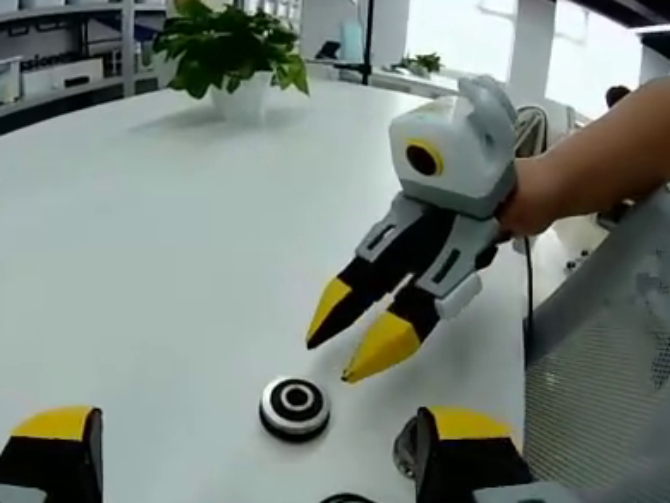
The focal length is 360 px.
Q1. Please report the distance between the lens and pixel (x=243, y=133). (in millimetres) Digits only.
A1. 719

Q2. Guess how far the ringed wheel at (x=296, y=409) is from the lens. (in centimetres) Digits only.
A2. 19.3

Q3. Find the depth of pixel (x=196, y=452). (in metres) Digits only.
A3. 0.175

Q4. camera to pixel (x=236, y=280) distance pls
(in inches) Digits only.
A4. 12.3

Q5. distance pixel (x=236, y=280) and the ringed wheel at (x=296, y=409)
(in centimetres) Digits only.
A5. 15.2

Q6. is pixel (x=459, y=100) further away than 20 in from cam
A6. no

